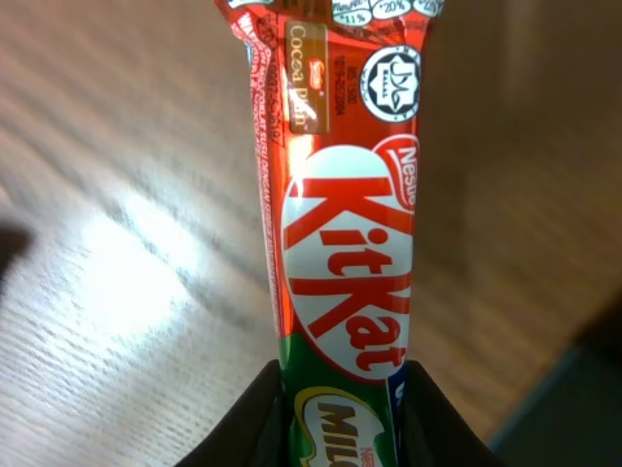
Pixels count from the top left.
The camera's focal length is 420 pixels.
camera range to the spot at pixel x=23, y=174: 0.153 m.
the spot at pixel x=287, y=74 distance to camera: 0.069 m.
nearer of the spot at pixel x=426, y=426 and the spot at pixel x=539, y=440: The spot at pixel x=426, y=426.
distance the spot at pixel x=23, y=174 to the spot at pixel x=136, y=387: 0.090 m.
